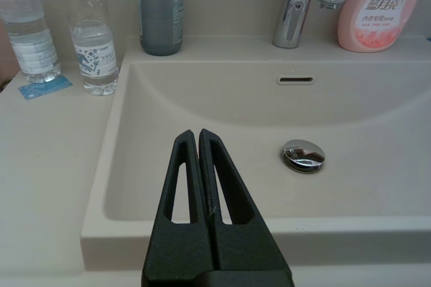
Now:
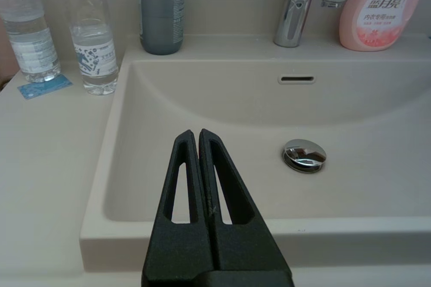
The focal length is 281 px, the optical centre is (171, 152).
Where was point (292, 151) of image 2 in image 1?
[291, 151]
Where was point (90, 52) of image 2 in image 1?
[90, 53]
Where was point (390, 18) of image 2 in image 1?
[388, 20]
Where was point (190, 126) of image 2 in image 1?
[190, 126]
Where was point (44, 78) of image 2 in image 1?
[45, 79]
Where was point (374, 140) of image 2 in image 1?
[372, 141]
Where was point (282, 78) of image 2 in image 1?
[281, 79]
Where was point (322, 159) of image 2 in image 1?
[321, 160]
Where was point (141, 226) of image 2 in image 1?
[141, 225]
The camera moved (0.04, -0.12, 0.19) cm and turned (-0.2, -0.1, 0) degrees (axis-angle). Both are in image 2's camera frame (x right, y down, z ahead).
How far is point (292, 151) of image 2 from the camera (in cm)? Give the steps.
In image 1: (291, 151)
Lens distortion: small
Corrected for the turn = (291, 151) rotated by (0.2, 0.1, 0) degrees = (292, 150)
Disparity in y = 150 - 151 = -1 px, too small to triangulate
Estimated depth ≈ 45.7 cm
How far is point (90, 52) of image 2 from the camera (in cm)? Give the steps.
In image 1: (90, 53)
Lens distortion: small
Corrected for the turn = (90, 53) rotated by (0.2, 0.1, 0) degrees = (90, 52)
Disparity in x = 90 - 90 = 0 px, too small to triangulate
Estimated depth ≈ 42.6 cm
